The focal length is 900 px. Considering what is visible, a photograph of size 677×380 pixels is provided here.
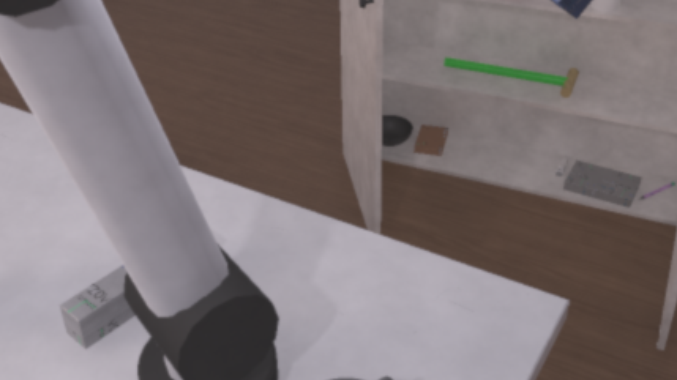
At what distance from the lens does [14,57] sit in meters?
0.60

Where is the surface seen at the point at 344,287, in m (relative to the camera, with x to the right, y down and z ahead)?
(0.006, 0.111, 1.040)

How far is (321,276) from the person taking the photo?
3.461 ft

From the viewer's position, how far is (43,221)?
1.14 meters

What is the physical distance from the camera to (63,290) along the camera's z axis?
3.410 ft

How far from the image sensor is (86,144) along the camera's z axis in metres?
0.66

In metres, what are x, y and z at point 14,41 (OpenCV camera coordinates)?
(-0.219, -0.100, 0.589)

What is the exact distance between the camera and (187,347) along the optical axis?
0.80 meters

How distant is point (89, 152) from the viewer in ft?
2.18

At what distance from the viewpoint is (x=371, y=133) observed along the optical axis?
2.06m

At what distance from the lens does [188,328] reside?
0.79 metres
